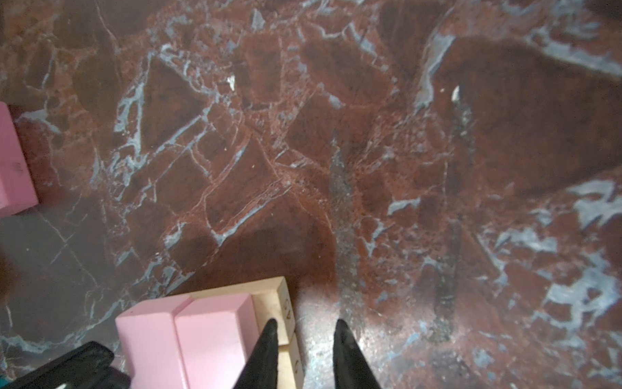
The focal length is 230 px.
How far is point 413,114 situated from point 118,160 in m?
0.16

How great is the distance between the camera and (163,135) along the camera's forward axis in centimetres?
12.3

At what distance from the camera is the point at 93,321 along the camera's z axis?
13.8 cm

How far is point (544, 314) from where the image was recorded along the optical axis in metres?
0.10

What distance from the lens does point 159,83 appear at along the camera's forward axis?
12.1 cm

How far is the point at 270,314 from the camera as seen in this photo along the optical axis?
0.10 metres

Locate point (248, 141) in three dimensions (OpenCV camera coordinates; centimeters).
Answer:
(-3.1, -2.5, 11.6)

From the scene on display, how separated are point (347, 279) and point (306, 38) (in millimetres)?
109

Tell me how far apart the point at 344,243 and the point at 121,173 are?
0.421 ft

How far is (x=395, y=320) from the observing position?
11.1 cm

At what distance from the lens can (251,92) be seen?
11.4 cm

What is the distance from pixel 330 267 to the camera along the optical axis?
0.375 feet

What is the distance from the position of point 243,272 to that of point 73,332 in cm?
12.4

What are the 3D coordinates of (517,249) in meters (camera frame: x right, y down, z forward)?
(0.089, 0.022, 0.102)

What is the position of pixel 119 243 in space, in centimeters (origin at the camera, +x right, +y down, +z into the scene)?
(-11.2, 2.7, 13.2)

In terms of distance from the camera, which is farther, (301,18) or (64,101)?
(64,101)

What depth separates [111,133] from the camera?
127 mm

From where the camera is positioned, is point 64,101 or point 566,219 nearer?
point 566,219

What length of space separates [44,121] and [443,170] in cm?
22.1

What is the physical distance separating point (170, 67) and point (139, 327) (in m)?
0.12
